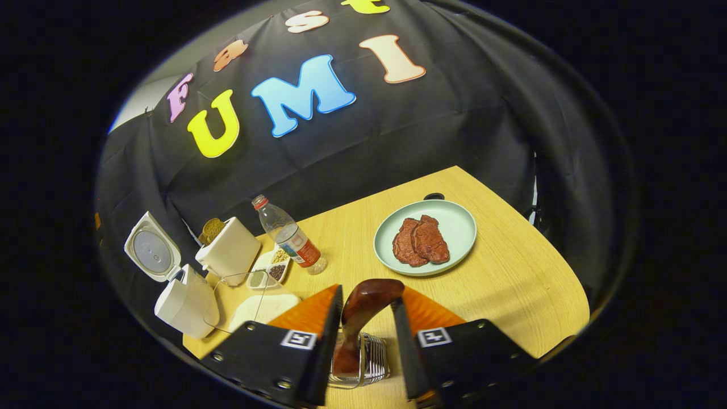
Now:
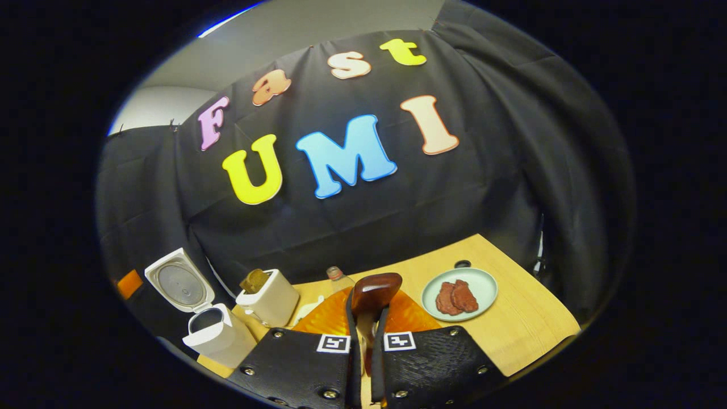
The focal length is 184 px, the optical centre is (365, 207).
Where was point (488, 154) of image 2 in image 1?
[463, 84]
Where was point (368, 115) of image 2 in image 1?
[323, 55]
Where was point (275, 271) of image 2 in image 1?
[232, 219]
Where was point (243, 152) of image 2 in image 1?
[204, 112]
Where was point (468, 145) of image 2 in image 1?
[437, 74]
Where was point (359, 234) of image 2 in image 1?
[319, 172]
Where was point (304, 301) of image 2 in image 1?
[264, 250]
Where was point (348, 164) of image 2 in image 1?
[303, 100]
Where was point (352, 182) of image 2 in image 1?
[308, 116]
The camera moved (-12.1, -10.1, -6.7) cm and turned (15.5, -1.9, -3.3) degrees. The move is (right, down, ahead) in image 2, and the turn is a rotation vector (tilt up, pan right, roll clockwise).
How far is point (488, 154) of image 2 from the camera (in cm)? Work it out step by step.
In image 1: (463, 84)
Lens distortion: too large to triangulate
Depth by eye ≈ 63.2 cm
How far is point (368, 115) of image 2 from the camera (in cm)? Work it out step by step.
In image 1: (323, 55)
Lens distortion: too large to triangulate
Depth by eye ≈ 66.9 cm
